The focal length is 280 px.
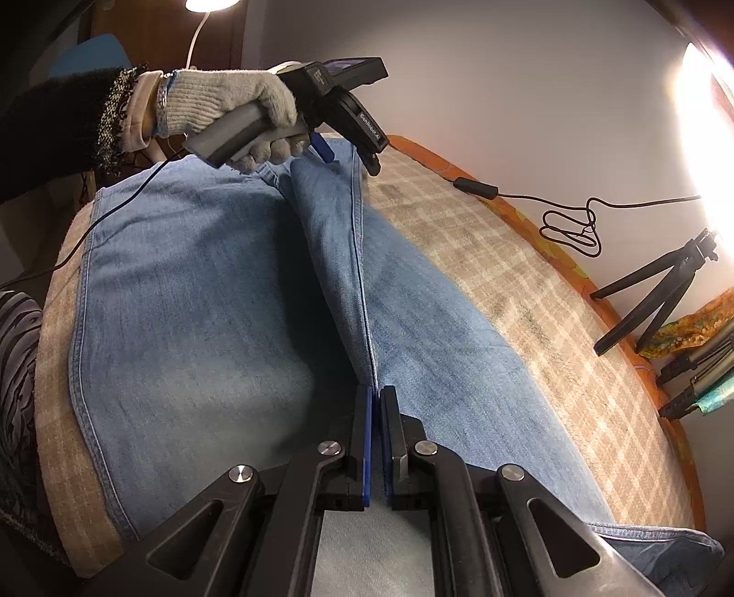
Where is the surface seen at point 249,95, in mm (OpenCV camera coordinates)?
(-75, -140, 130)

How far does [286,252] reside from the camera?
0.218 m

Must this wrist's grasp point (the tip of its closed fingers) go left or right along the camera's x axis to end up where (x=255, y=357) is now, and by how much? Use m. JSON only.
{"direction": "left", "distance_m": 0.068}

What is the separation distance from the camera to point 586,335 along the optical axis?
24.0 centimetres

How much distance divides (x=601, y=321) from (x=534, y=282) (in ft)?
0.390

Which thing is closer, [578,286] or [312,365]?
[312,365]

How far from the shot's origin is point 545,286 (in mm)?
268

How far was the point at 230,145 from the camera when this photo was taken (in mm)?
142

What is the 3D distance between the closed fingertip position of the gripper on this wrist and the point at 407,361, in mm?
37

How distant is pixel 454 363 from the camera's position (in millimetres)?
160

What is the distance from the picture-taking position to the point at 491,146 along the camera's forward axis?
37.0cm

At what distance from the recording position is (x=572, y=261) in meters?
0.334

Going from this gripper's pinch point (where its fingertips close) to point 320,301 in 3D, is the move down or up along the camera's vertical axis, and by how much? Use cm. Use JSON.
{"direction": "up", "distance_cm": 4.5}

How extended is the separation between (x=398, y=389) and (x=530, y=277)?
219 millimetres

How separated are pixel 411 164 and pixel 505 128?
167 millimetres

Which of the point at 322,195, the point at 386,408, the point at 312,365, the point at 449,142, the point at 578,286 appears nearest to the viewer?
the point at 386,408

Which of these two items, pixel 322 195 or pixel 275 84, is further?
pixel 322 195

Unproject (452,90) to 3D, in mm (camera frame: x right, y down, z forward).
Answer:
(147, -383, 358)

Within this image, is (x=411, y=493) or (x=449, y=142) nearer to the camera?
(x=411, y=493)

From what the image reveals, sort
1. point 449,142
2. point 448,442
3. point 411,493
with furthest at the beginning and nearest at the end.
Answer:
point 449,142 > point 448,442 > point 411,493

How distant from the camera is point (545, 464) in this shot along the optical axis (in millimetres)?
126

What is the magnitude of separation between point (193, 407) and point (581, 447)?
27.4 centimetres

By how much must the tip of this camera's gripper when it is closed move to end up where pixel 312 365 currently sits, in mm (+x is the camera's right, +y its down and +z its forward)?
(-33, -6, 35)

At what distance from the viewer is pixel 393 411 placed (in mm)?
98

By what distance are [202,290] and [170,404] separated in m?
0.088

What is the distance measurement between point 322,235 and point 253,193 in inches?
5.58

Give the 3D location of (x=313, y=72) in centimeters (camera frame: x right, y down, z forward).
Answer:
(-3.5, -15.8, 13.4)
